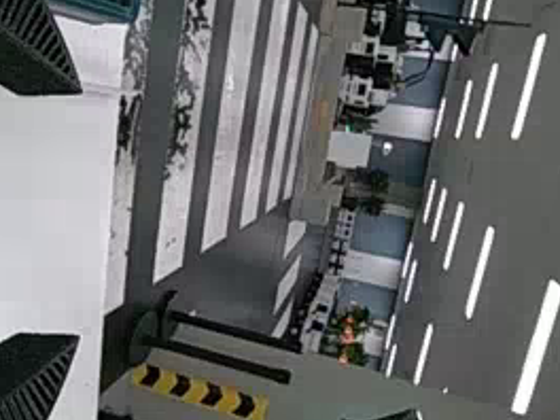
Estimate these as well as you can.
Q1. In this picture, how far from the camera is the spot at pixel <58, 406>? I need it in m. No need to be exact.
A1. Its depth is about 0.6 m.

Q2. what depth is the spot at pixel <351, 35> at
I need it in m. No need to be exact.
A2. Somewhere near 6.4 m.

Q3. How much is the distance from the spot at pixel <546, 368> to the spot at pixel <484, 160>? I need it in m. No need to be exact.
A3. Straight line: 4.3 m.

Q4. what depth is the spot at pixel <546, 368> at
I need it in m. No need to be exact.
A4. Looks like 3.7 m.

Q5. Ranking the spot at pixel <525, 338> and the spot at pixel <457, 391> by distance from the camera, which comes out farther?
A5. The spot at pixel <457, 391> is further.

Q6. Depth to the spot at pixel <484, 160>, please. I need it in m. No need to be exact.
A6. It's 7.4 m away.

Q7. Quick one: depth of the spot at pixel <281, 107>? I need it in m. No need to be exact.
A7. The depth is 4.8 m.

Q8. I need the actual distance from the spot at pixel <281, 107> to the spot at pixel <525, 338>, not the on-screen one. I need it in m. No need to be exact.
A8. My estimate is 3.2 m.

